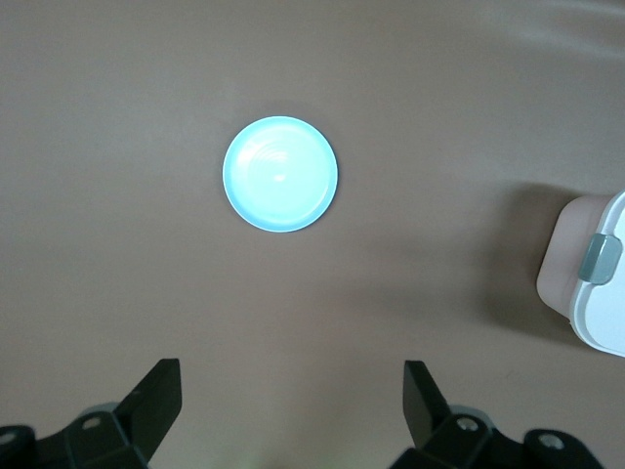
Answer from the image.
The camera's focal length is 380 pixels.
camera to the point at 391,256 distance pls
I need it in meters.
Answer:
Around 0.650 m
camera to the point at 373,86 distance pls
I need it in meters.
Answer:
Around 0.609 m
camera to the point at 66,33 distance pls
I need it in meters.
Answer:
Around 0.595 m
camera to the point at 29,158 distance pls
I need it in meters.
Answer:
Around 0.623 m
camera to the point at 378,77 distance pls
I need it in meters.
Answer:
Around 0.607 m
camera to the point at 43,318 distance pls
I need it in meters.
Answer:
Around 0.663 m
